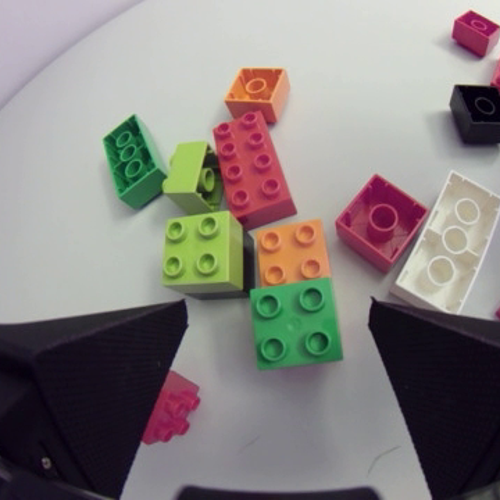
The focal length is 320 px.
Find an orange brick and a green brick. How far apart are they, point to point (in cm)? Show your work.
Orange brick: pixel (292, 245), depth ≈ 14.2 cm
Green brick: pixel (292, 307), depth ≈ 11.3 cm
Offset across the image ≈ 2.1 cm
Depth offset = 14.2 - 11.3 = 2.9 cm
Total distance = sqrt(offset across the image^2 + depth offset^2) = sqrt(2.1^2 + 2.9^2) = 3.6 cm
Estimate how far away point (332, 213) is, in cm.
16.4
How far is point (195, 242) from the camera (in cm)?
13.3
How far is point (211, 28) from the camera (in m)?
0.26
